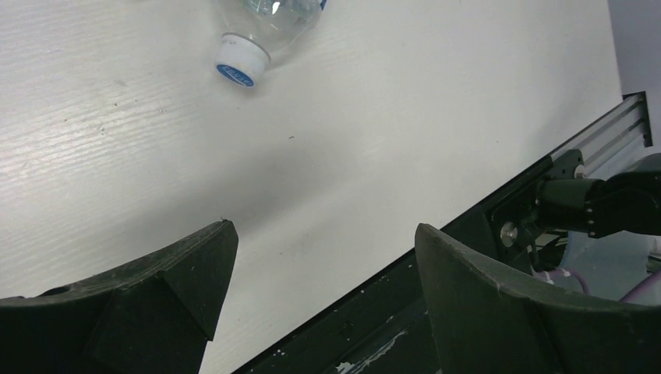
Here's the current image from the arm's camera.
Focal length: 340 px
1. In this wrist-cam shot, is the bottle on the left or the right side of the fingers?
left
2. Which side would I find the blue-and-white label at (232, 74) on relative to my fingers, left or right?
left
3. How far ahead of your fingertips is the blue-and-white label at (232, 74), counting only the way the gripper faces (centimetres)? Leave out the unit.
10.9
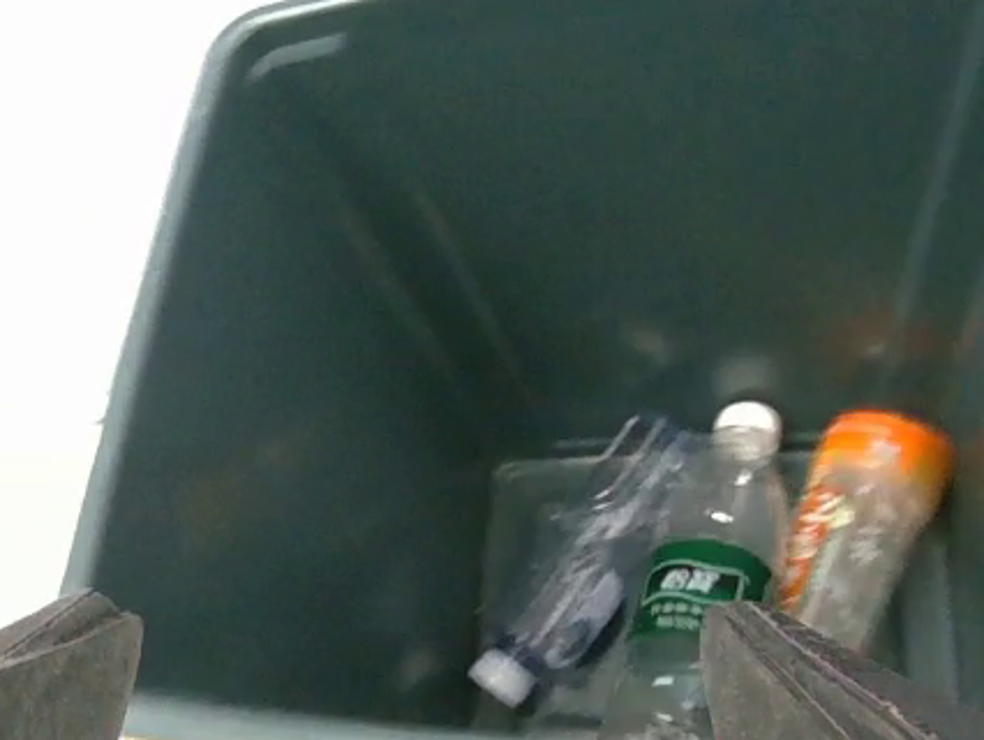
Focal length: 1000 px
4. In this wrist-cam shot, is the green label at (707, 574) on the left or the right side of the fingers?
right
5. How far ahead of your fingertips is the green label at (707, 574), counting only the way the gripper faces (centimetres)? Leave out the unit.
20.8
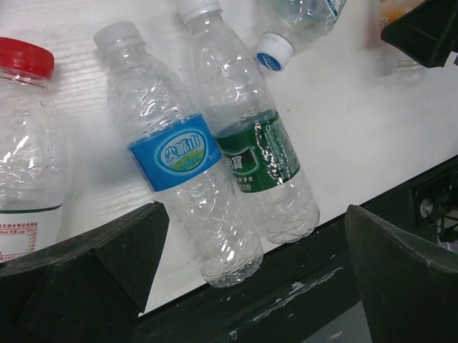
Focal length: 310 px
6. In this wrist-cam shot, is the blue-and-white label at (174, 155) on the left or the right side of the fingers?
left
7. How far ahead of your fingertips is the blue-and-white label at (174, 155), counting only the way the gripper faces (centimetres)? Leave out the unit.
7.0
